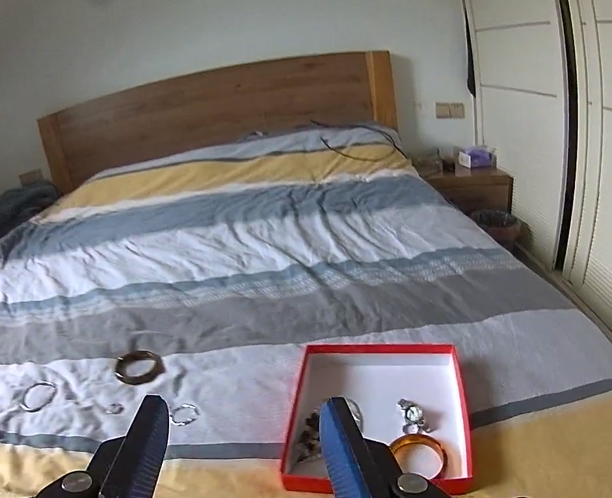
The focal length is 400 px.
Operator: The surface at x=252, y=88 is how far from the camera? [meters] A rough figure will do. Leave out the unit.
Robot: 1.8
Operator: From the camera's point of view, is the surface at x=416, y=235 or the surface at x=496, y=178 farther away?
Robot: surface at x=496, y=178
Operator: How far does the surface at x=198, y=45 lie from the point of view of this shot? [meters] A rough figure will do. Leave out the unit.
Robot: 1.8
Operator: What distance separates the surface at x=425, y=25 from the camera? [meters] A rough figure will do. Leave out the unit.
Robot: 1.8
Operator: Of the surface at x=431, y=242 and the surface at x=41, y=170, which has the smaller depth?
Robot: surface at x=431, y=242
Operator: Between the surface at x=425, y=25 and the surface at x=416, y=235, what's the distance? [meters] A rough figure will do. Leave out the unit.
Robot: 1.5
